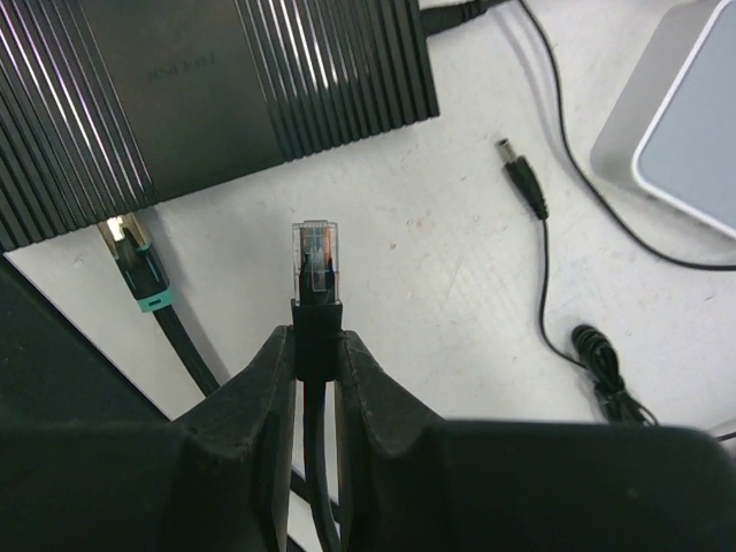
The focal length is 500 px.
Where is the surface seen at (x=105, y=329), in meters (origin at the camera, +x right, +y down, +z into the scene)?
(-0.096, 0.020, 0.174)

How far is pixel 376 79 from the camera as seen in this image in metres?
0.145

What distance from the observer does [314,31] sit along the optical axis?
0.137 meters

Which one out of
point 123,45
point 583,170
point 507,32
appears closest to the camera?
point 123,45

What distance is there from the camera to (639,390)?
0.821 feet

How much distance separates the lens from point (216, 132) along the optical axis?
139 millimetres

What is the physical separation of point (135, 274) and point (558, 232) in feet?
0.533

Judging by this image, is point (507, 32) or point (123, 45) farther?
point (507, 32)

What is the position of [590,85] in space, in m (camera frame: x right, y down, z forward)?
(0.083, -0.071, 0.193)

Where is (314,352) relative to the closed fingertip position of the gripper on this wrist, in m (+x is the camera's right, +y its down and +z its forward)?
(0.002, 0.002, -0.020)

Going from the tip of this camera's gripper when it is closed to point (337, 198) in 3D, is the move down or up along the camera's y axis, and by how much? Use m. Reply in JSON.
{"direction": "up", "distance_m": 0.046}

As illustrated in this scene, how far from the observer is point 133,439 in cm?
3.1

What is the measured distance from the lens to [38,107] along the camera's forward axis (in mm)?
124

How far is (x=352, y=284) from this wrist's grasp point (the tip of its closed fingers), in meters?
0.049

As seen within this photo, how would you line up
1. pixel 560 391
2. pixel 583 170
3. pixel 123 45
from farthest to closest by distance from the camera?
pixel 560 391 > pixel 583 170 > pixel 123 45

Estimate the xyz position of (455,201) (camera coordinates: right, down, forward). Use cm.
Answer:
(3.3, -2.8, 19.4)

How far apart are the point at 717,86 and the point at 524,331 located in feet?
0.366

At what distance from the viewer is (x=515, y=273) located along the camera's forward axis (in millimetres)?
211

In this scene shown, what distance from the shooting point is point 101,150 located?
132 millimetres

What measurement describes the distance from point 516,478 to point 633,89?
0.201m

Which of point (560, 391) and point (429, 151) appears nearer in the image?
point (429, 151)

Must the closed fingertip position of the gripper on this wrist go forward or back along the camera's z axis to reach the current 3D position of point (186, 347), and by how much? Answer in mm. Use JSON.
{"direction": "forward", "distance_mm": 23}

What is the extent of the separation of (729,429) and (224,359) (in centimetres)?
26.3

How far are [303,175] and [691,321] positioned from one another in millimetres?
195

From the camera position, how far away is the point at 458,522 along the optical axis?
3.1 cm

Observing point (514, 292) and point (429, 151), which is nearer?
point (429, 151)

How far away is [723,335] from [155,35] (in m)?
0.274
